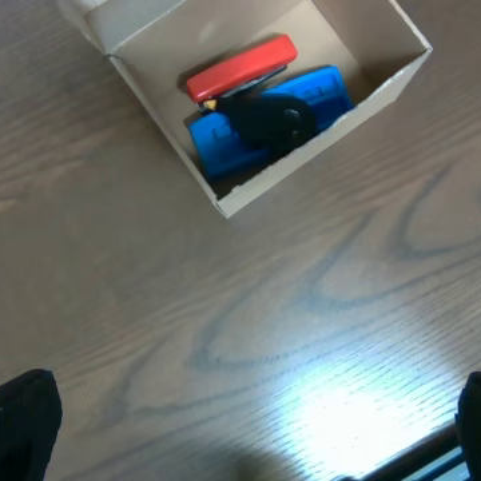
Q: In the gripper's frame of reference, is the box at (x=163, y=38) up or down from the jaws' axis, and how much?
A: 6.6 centimetres up
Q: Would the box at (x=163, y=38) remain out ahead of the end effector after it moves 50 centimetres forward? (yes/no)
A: no
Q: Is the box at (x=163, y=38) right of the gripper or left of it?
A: left
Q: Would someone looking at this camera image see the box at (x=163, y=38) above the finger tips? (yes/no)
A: yes
